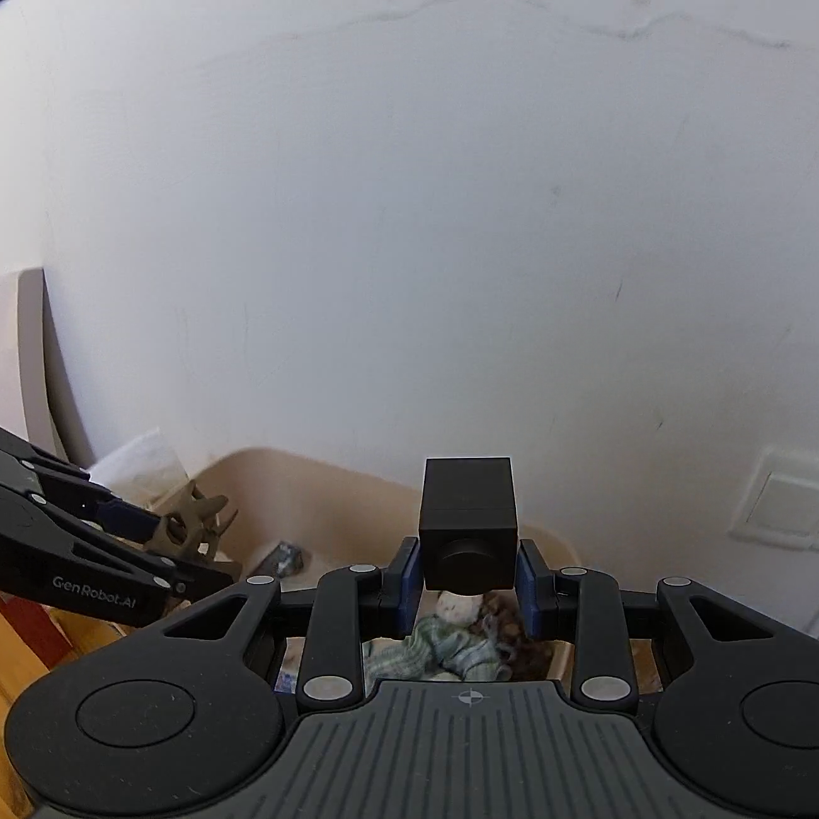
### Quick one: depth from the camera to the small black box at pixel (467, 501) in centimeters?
Approx. 13.1 cm.

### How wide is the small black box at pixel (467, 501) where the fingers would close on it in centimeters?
Approx. 2.5 cm.

